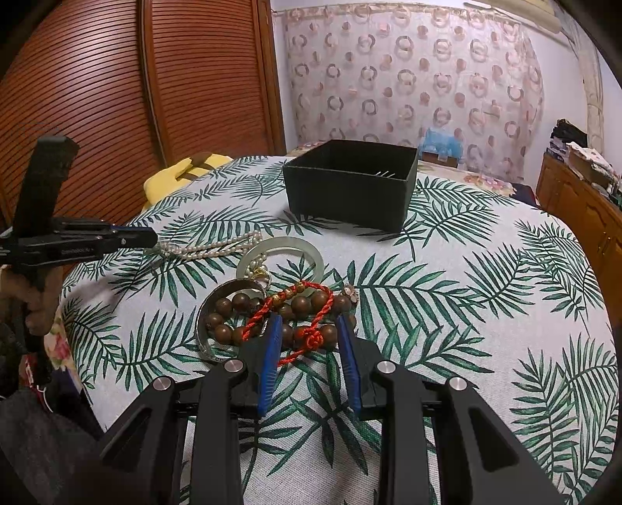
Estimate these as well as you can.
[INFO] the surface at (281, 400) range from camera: 117 millimeters
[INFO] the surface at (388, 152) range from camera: 281 millimeters
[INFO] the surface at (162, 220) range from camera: 310 millimeters
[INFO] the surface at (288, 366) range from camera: 133 millimeters
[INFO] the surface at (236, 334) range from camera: 139 millimeters
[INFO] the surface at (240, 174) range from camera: 408 millimeters
